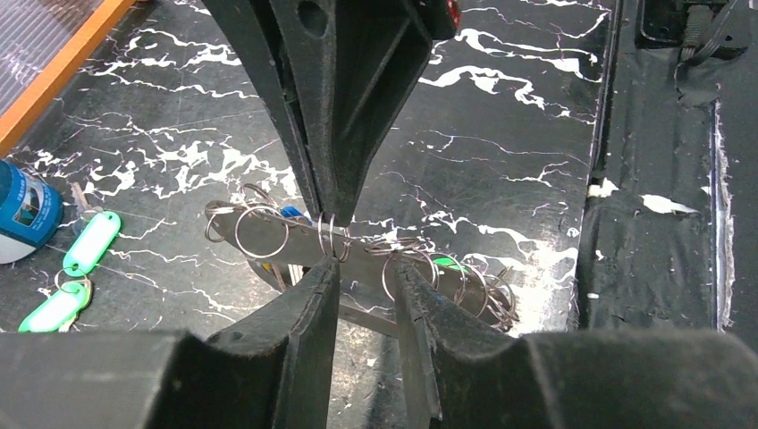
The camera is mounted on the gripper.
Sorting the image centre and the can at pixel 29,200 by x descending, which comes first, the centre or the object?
the centre

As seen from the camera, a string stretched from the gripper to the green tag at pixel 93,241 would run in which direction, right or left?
left

